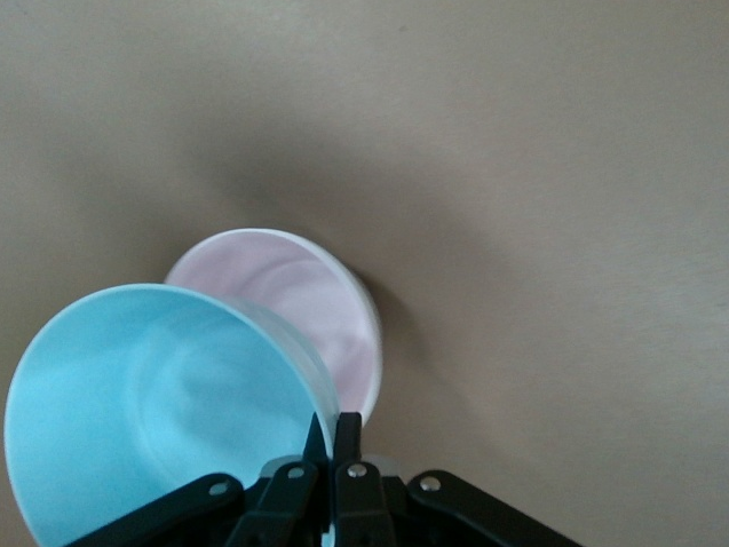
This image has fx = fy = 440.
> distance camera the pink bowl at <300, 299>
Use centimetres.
25.2 centimetres
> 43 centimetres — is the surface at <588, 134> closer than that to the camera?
Yes
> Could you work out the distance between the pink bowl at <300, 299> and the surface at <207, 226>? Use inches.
3.0 inches
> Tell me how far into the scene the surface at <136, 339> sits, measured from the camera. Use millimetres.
167 millimetres
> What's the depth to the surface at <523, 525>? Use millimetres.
93 millimetres
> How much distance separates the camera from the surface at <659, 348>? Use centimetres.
20.4 centimetres
